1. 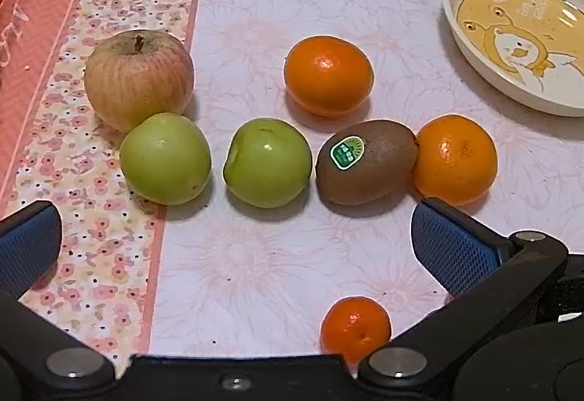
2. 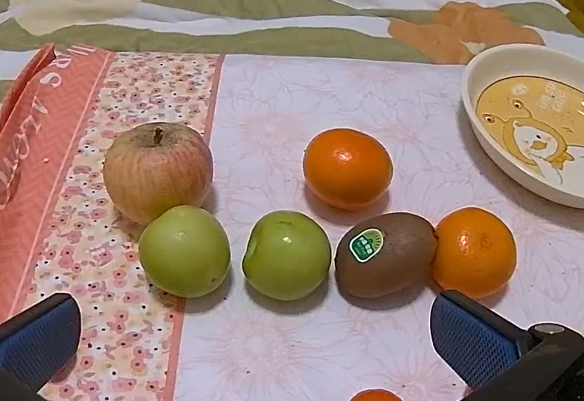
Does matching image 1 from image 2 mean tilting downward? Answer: yes
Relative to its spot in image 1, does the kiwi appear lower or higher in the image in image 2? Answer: lower
